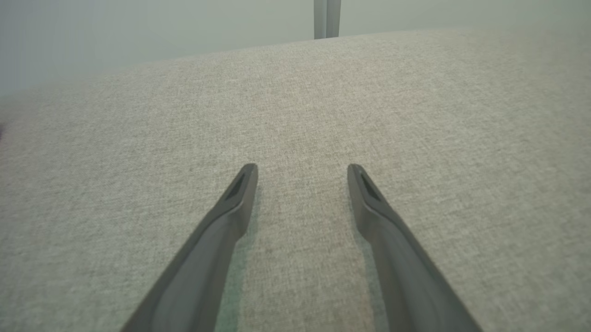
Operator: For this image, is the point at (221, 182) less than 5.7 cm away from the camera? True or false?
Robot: false
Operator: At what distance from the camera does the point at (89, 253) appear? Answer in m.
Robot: 0.090 m
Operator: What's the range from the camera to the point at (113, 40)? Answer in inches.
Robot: 17.6 in
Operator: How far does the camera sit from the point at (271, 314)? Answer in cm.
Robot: 7.5 cm
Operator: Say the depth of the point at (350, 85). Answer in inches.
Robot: 6.5 in
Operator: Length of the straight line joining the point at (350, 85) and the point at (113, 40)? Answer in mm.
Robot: 536 mm
